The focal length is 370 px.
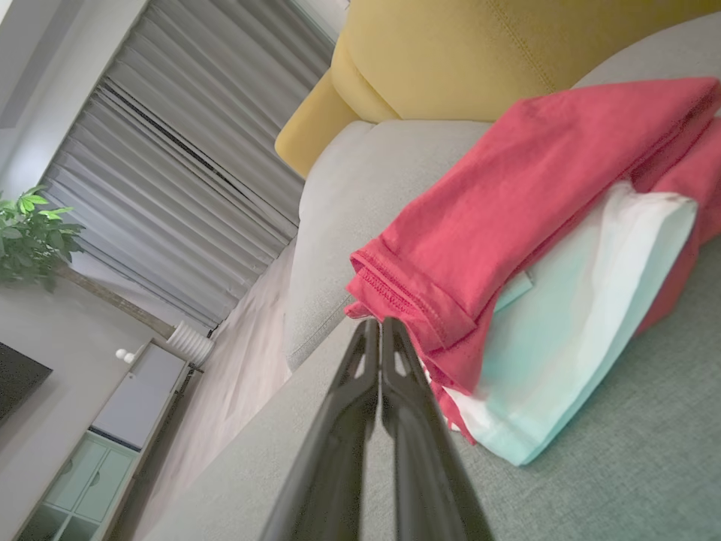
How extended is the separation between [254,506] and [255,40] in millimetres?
3717

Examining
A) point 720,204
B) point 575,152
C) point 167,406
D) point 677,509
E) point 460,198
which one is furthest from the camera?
point 167,406

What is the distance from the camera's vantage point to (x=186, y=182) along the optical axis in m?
3.57

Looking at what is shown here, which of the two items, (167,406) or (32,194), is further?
(32,194)

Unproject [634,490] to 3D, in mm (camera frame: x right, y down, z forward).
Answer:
(98, 79, 120)

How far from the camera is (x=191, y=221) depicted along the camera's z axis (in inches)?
145.55

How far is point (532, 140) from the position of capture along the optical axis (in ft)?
0.69

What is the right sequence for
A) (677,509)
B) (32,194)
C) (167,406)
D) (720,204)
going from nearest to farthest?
(677,509) < (720,204) < (167,406) < (32,194)

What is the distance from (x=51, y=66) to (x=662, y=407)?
425.0 centimetres

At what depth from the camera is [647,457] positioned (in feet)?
0.40

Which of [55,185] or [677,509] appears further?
[55,185]

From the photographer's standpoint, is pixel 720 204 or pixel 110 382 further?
pixel 110 382

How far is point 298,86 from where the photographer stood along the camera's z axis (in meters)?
3.40

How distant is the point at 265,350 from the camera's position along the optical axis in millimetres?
2064

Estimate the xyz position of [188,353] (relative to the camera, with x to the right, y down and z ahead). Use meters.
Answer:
(-1.448, 0.701, 3.122)

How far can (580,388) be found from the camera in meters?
0.15

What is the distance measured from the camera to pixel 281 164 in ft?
11.82

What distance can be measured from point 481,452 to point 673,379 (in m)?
0.09

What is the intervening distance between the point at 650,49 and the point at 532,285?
1.032 feet

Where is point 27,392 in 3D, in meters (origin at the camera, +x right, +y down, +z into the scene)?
(-2.056, 0.750, 2.245)

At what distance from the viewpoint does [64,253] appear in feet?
9.45

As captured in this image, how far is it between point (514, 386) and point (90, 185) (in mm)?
4268

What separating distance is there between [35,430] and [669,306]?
306.9 cm
